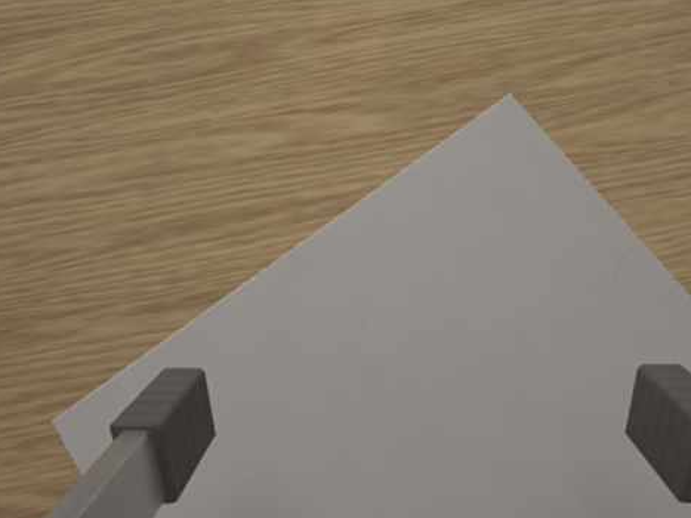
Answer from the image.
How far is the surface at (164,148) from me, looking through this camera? approximately 22.5cm
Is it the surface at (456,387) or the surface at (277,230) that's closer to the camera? the surface at (456,387)
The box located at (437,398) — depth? approximately 11.9cm
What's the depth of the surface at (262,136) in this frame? approximately 22.0cm
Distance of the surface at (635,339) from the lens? approximately 11.5cm
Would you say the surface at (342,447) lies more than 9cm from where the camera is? yep
